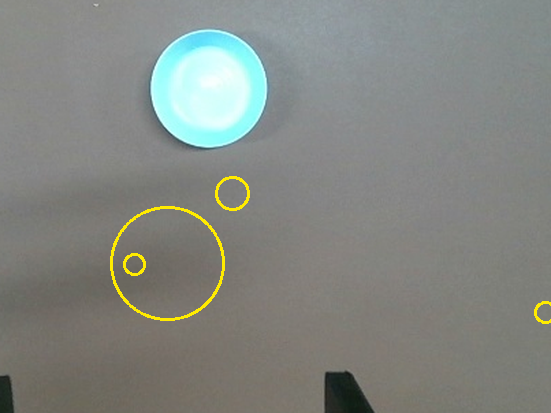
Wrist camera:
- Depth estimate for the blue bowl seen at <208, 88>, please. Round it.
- 58 centimetres
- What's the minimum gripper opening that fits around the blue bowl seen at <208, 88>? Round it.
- 13 centimetres
